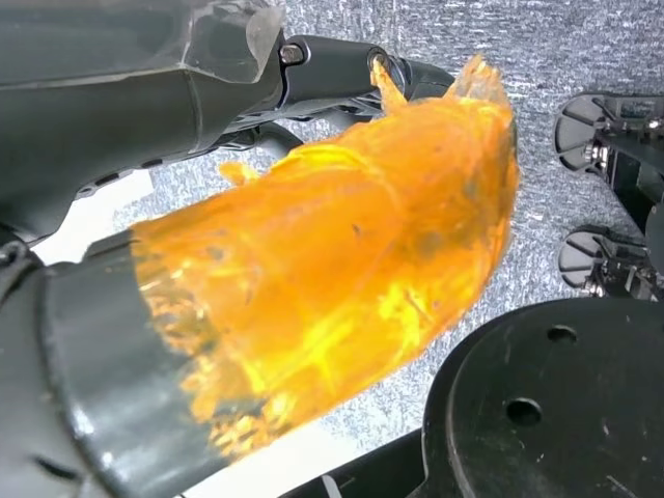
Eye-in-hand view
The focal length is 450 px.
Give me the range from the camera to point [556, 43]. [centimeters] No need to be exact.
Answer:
57 centimeters.
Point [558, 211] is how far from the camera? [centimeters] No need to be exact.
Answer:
67 centimeters.
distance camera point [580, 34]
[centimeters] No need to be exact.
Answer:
55 centimeters.
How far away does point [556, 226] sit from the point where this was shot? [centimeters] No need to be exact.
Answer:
68 centimeters.
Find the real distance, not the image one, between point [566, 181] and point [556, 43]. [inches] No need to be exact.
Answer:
8 inches.
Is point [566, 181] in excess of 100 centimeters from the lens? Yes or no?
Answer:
No.
